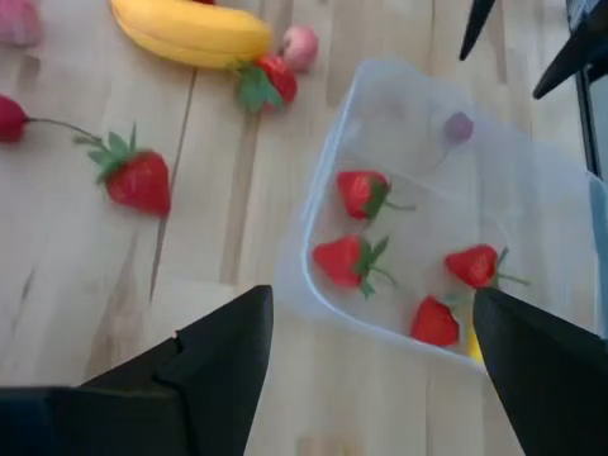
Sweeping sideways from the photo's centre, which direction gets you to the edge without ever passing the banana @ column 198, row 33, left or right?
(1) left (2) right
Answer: 2
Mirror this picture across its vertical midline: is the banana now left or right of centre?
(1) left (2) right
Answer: 2
